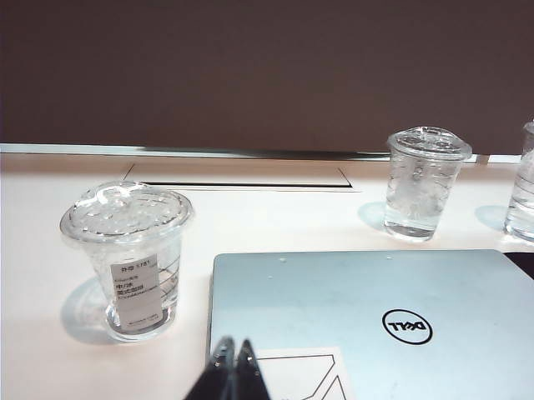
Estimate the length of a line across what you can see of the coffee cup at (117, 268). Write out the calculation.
True size ≈ 12.0 cm
Opposite edges: (108, 324), (132, 182)
Size in the image = √((132 − 108)² + (324 − 182)²) = 144 px
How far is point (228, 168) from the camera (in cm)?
69.4
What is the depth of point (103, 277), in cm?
28.1
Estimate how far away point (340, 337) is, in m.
0.305
